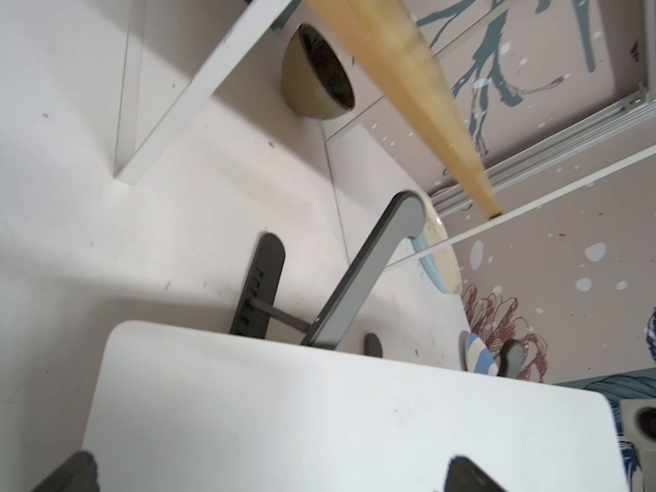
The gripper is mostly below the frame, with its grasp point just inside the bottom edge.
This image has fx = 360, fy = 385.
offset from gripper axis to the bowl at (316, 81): 5 cm to the right and 8 cm up
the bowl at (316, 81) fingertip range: 40 cm
